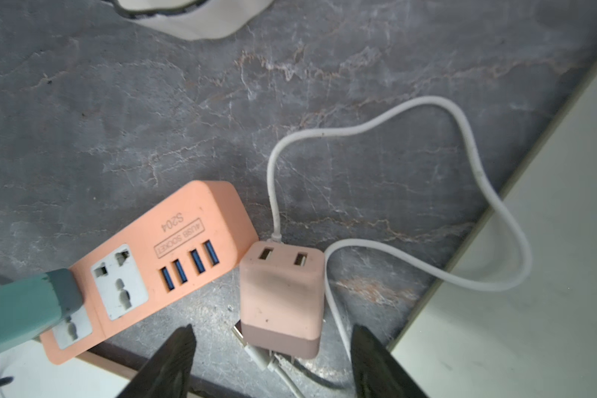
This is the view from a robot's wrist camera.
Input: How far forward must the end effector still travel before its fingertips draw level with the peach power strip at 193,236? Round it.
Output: approximately 0.05 m
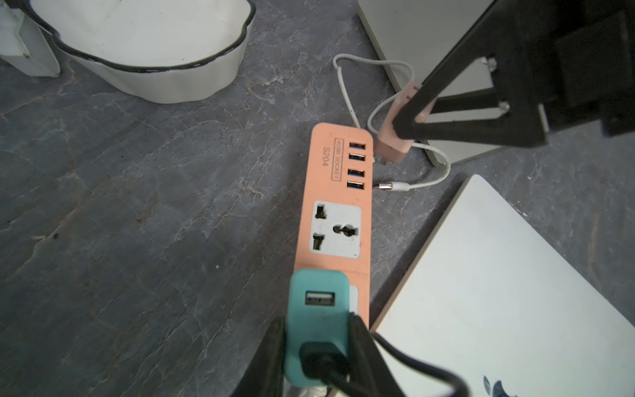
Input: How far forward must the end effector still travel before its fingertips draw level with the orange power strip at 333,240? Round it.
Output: approximately 0.06 m
